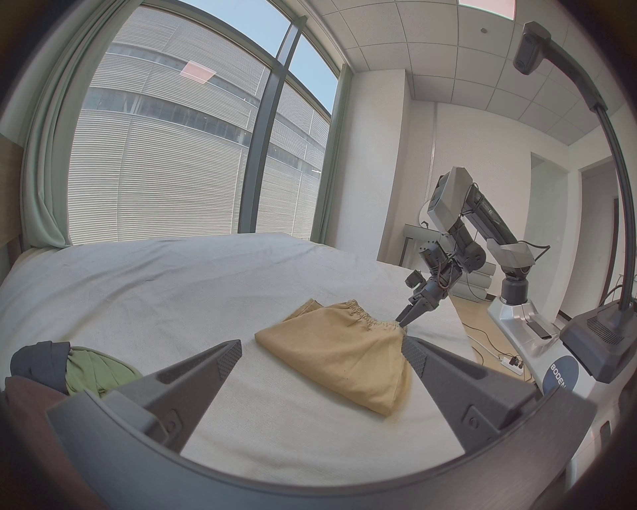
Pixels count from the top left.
the spot at pixel x=264, y=128 camera range ... 1.23 m
the spot at pixel x=173, y=360 camera distance ... 0.19 m
lens-to-spot at pixel x=454, y=162 distance ... 1.98 m
camera depth of the spot at pixel x=270, y=220 ... 1.71 m
sensor-to-spot at pixel x=279, y=100 distance ... 1.33 m
the spot at pixel x=311, y=294 distance from viewpoint ... 0.53 m
